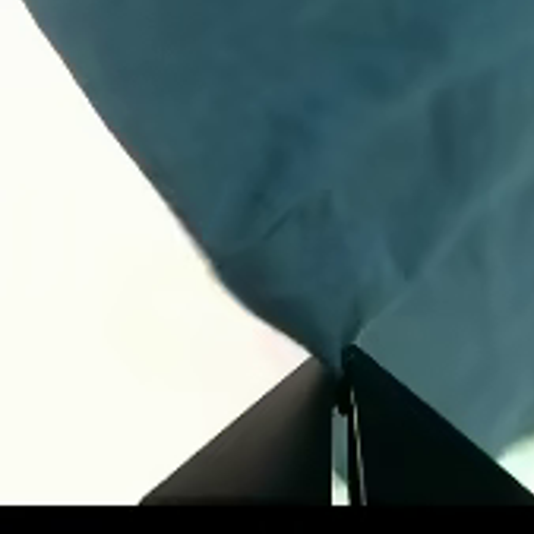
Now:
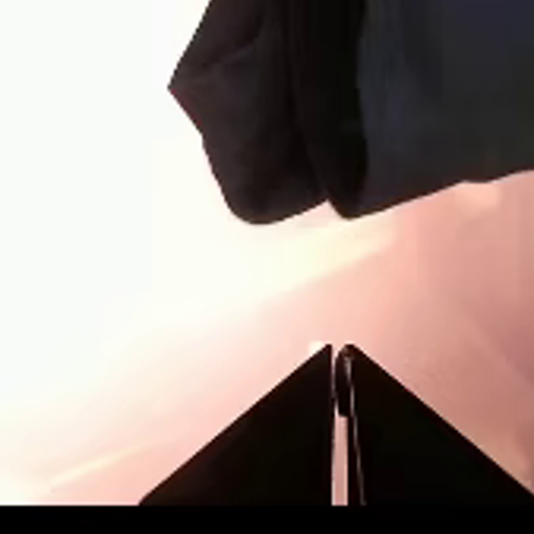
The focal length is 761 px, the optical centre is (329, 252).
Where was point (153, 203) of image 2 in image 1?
out of view
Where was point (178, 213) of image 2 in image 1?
out of view
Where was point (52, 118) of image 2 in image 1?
out of view
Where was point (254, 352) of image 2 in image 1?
out of view
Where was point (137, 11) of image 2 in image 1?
out of view
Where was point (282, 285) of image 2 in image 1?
out of view
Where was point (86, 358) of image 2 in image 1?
out of view
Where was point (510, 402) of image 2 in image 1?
out of view
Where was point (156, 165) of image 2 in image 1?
out of view
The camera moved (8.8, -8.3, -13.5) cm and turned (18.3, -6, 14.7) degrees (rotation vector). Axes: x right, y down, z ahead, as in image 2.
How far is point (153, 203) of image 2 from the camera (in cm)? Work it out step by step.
In image 1: out of view, so can't triangulate
Estimated depth: about 26.5 cm
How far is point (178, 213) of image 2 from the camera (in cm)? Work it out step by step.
In image 1: out of view, so can't triangulate
Estimated depth: about 27.1 cm
